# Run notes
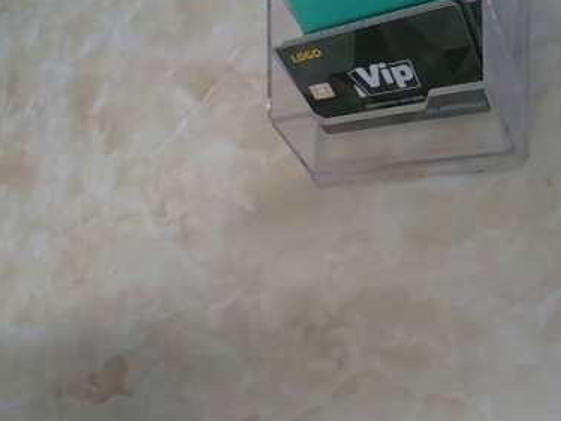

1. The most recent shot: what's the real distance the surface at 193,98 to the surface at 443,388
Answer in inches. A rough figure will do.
approximately 9 inches
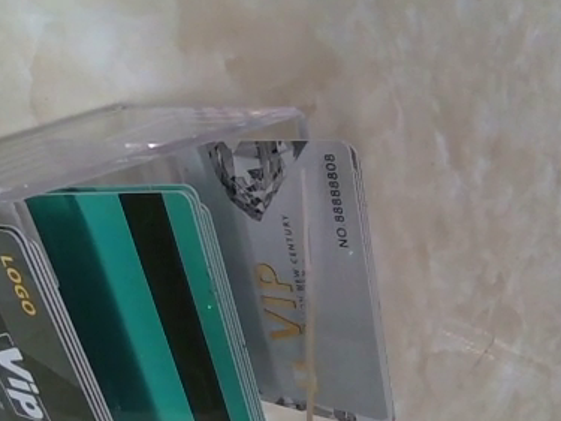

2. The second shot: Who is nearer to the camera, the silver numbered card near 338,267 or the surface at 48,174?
the surface at 48,174
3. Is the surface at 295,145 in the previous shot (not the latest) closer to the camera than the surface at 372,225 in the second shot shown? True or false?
false
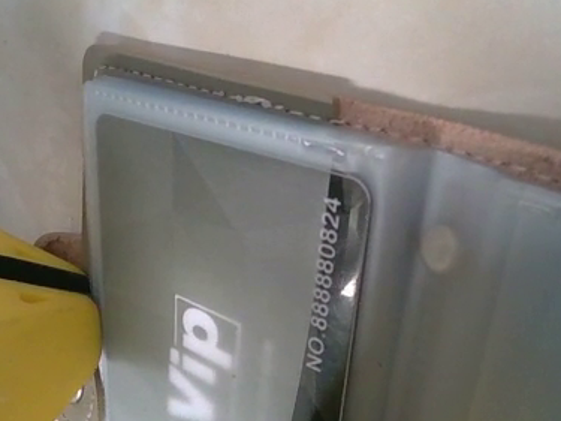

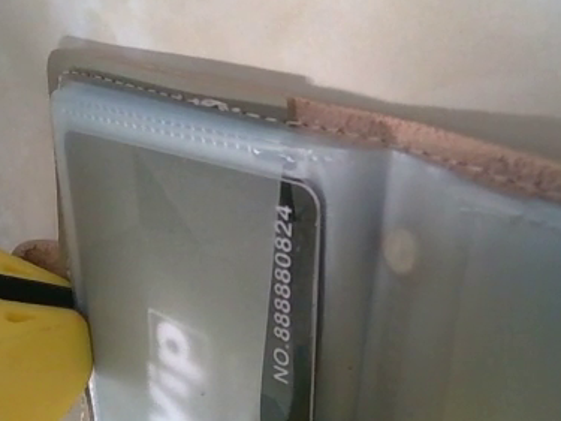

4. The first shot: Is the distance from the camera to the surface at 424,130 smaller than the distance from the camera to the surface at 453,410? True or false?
false
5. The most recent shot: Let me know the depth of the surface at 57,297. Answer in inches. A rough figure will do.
approximately 5 inches
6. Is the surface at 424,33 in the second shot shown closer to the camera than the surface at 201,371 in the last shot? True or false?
false
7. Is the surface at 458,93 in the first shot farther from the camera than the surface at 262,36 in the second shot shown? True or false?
true
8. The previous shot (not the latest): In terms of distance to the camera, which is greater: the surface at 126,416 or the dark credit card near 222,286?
the surface at 126,416
